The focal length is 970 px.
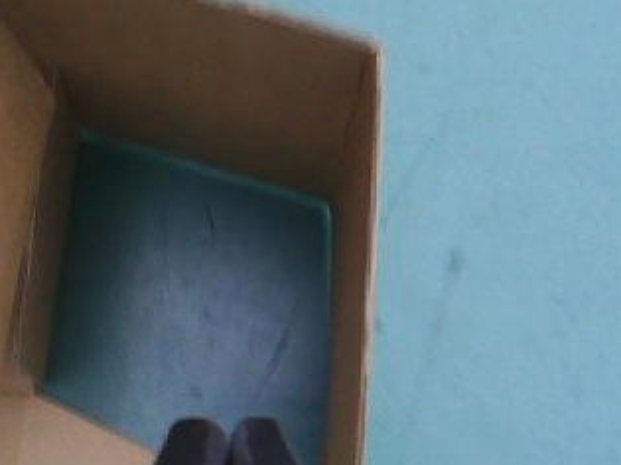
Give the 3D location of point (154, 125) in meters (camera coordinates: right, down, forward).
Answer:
(-0.057, -0.039, 0.353)

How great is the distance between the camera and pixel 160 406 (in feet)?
1.198

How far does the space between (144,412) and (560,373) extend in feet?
0.514

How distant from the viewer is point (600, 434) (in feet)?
1.222

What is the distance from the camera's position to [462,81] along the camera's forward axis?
40.0cm

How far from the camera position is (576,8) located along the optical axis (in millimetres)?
410

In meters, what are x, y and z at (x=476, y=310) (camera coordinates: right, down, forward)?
(0.063, 0.030, 0.380)

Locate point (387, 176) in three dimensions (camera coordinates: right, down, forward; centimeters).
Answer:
(3.0, -2.2, 38.9)

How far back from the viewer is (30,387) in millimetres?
349

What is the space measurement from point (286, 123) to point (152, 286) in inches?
3.83

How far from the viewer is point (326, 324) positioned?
37.6 centimetres

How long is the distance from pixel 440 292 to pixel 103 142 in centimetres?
14.5

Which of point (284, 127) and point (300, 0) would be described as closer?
point (284, 127)

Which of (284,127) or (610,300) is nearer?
(284,127)

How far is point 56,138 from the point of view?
1.137 ft

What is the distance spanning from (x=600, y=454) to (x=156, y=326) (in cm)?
17.0

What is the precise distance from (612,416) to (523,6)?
16.5 cm

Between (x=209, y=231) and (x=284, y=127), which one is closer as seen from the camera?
(x=284, y=127)

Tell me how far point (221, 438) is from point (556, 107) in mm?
316

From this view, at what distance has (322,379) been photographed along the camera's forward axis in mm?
371

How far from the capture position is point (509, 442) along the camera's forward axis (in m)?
0.370
